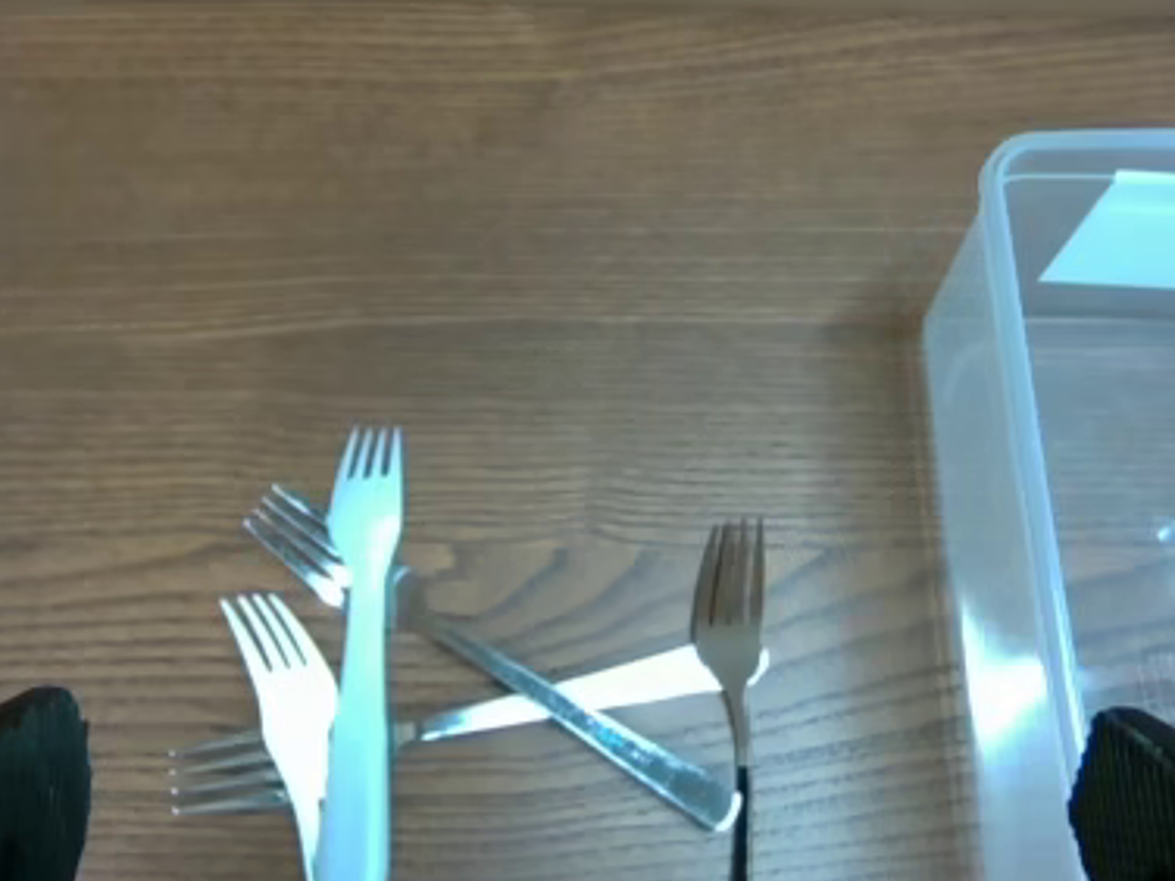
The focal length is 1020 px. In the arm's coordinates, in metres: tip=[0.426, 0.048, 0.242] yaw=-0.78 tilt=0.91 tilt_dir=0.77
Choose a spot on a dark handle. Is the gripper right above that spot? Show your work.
Dark handle: at (742, 835)
Where the gripper would land: (562, 830)
Gap right in the image ≈ 0.057 m
Gap up in the image ≈ -0.001 m
Image right, in the arm's axes = (cos(yaw), sin(yaw)) = (cos(-0.78), sin(-0.78)) = (0.711, -0.703)
Image up, in the arm's axes = (-sin(yaw), cos(yaw)) = (0.703, 0.711)
Move = gap right × image right + gap up × image up = 0.057 × (0.711, -0.703) + (-0.001) × (0.703, 0.711) = (0.040, -0.041) m
Goal = tip + move = (0.426, 0.048) + (0.040, -0.041) = (0.466, 0.007) m
Distance to move = √(0.040² + (-0.041)²) = 0.057 m
Lined up (within 0.02 m)? 0.057 ≥ 0.02, so no
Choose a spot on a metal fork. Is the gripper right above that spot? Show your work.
Metal fork: at (726, 617)
Where the gripper would land: (562, 830)
Gap right in the image ≈ 0.056 m
Gap up in the image ≈ 0.068 m
Image right, in the arm's axes = (cos(yaw), sin(yaw)) = (cos(-0.78), sin(-0.78)) = (0.711, -0.703)
Image up, in the arm's axes = (-sin(yaw), cos(yaw)) = (0.703, 0.711)
Move = gap right × image right + gap up × image up = 0.056 × (0.711, -0.703) + 0.068 × (0.703, 0.711) = (0.088, 0.009) m
Goal = tip + move = (0.426, 0.048) + (0.088, 0.009) = (0.514, 0.057) m
Distance to move = √(0.088² + 0.009²) = 0.088 m
Lined up (within 0.02 m)? 0.088 ≥ 0.02, so no
